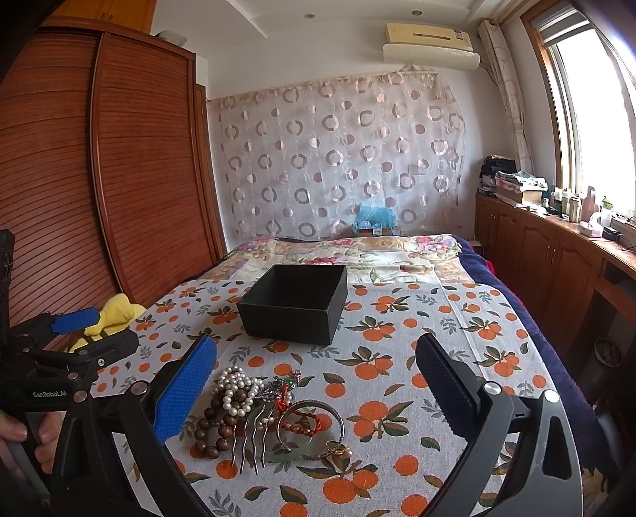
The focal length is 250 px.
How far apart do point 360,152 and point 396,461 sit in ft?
6.999

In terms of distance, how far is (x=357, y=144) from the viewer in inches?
74.37

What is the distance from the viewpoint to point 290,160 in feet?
6.678

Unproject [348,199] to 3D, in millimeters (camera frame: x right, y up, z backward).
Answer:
(284, 607, -2107)

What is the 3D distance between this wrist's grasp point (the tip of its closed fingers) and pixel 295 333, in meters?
0.183

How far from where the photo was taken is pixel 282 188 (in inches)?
84.77

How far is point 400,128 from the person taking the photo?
174.7 cm

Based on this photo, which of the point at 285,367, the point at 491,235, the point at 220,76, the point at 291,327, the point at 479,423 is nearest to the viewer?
the point at 479,423

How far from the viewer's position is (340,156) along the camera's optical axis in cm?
195.4

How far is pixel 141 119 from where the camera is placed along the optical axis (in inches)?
29.63

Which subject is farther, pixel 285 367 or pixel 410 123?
pixel 410 123

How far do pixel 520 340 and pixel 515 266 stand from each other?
150.3 centimetres

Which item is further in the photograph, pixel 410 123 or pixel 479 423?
pixel 410 123

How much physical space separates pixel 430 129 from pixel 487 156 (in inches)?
23.87

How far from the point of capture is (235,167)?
2131 mm

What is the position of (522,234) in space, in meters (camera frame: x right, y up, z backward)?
(1.337, 0.217, -1.159)

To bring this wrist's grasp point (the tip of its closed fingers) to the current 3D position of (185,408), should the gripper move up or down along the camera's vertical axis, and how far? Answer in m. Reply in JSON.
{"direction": "down", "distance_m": 0.017}

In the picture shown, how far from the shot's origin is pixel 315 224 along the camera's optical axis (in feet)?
7.355

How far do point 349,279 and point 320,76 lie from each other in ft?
6.069

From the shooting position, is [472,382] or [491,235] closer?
[472,382]

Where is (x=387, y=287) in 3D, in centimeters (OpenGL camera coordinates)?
(12.3, -3.3, -41.2)

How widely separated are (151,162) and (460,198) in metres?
2.282

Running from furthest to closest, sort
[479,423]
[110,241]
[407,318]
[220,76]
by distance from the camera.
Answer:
[220,76]
[110,241]
[407,318]
[479,423]

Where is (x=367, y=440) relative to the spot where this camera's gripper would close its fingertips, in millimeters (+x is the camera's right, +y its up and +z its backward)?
(44, -117, -46)

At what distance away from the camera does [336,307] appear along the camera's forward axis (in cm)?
32.7

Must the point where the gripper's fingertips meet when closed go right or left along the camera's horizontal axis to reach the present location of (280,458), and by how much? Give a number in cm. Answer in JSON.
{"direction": "left", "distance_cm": 3.3}

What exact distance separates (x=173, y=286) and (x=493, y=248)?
2.211 meters
